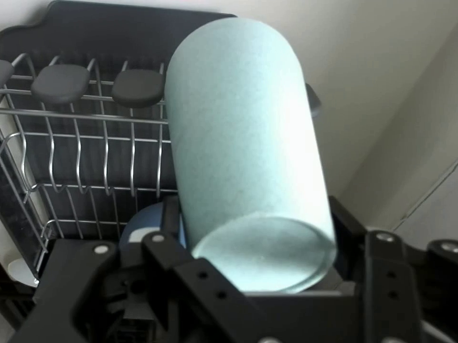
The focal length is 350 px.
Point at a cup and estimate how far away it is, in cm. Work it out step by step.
Pixel: (240, 124)
Edge pixels: (174, 171), (316, 145)
Apparent size = sqrt((316 - 174)^2 + (171 - 145)^2) = 144 px
Physical size ≈ 6.3 cm
Depth = focal length * physical size / apparent size = 350 * 6.3 / 144 = 15.3 cm
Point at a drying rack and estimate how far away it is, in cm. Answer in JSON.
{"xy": [125, 29], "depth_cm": 33.6}
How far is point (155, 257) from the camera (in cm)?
11.0
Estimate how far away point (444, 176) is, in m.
0.363
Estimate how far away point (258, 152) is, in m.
0.137
